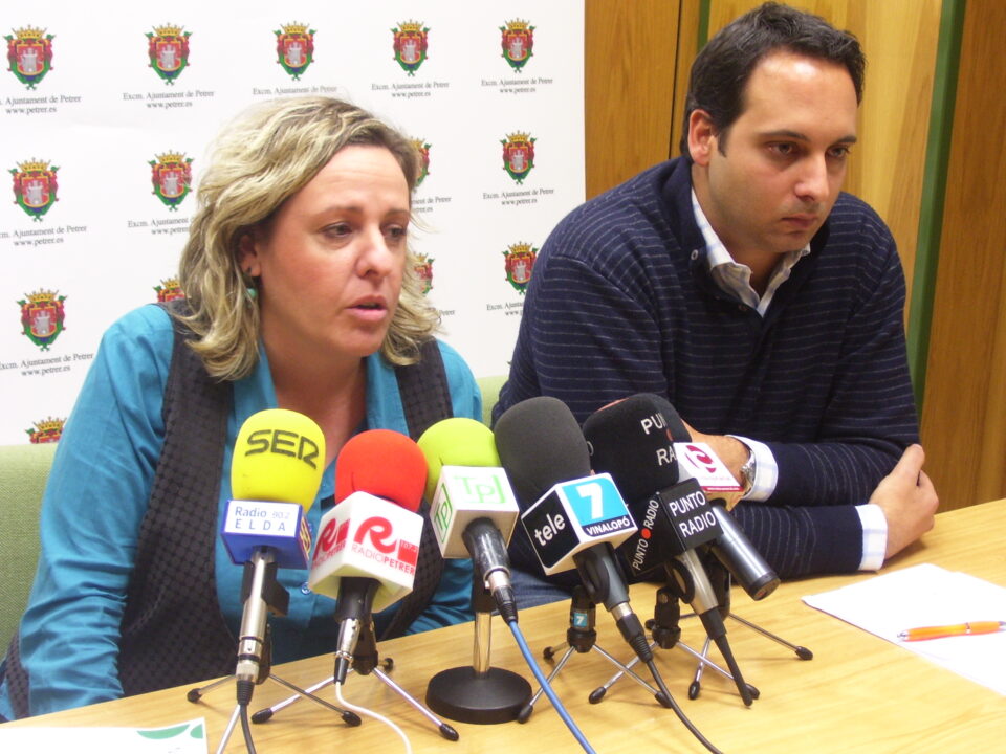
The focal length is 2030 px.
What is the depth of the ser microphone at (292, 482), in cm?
166.3
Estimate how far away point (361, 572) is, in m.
1.638
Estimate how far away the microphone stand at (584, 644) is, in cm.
178.1
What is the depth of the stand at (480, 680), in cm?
172.0
